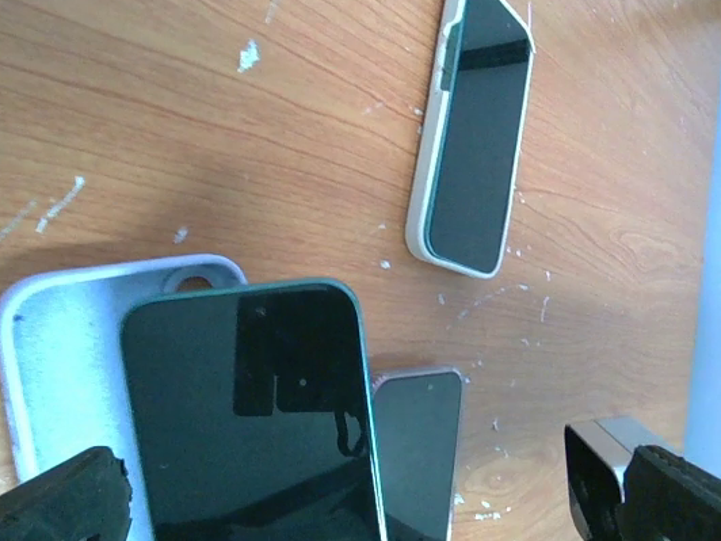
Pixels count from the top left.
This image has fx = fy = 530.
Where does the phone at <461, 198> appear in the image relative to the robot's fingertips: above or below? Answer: The phone at <461, 198> appears above the robot's fingertips in the image.
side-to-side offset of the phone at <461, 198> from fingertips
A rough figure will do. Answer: Maybe 5 cm to the right.
